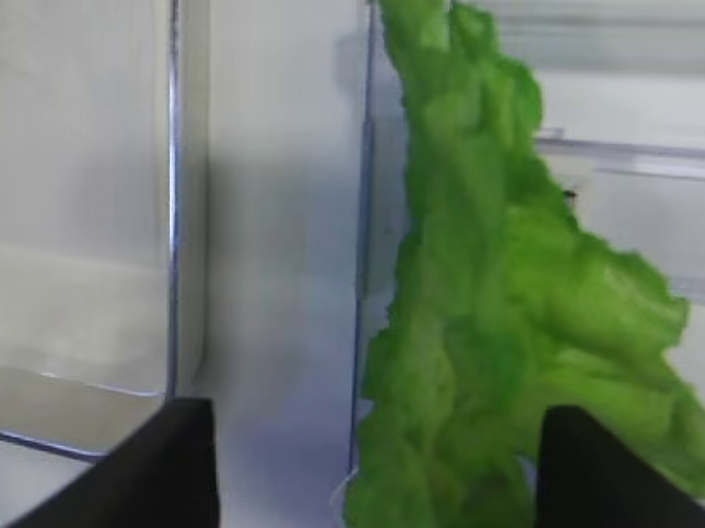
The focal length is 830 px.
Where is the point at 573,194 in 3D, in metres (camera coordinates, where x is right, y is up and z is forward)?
(0.051, 0.016, 0.190)

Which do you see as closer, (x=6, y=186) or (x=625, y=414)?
(x=625, y=414)

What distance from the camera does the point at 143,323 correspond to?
0.24 meters

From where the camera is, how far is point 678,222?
0.18 metres

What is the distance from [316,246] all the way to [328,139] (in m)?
0.03

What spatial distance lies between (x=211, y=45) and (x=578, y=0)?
9.4cm

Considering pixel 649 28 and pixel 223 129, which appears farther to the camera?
pixel 223 129

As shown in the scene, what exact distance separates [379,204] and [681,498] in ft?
0.43

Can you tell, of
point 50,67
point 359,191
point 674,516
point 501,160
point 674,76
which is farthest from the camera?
point 50,67

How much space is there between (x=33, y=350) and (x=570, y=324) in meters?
0.20

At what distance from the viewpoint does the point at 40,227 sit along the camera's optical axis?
253mm

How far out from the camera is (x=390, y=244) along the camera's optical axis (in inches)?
8.31

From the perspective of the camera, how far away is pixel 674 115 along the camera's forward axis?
0.18m

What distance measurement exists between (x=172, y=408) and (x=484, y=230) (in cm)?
4.9

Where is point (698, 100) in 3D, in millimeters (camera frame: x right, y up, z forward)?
(74, 35, 178)

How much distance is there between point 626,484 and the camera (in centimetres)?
9.2

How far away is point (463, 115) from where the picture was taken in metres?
0.11

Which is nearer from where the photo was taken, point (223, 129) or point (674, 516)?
point (674, 516)

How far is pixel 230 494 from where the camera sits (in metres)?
0.24

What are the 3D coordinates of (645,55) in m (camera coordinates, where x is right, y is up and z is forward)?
(0.064, 0.045, 0.180)

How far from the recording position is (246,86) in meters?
0.22

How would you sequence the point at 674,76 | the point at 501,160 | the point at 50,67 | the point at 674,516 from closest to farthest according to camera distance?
1. the point at 674,516
2. the point at 501,160
3. the point at 674,76
4. the point at 50,67

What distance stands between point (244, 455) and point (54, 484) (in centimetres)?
7.2
